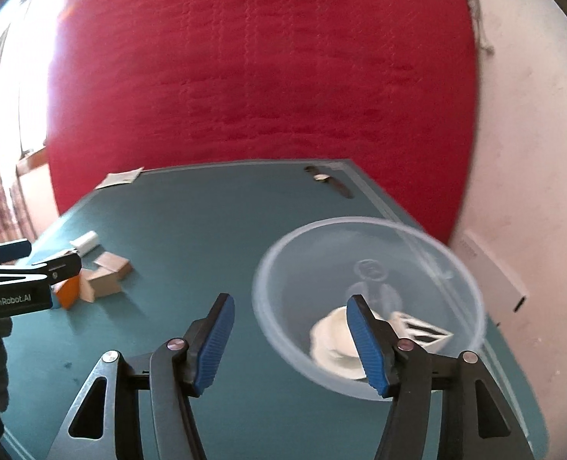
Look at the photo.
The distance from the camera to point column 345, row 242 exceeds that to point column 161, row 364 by 22.5cm.
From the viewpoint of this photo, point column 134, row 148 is 61.3cm away.
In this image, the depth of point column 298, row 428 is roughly 11.9cm.
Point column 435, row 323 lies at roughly 18.7cm from the camera.
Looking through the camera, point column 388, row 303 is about 21.0cm away.
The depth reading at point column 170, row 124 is 59.4cm.
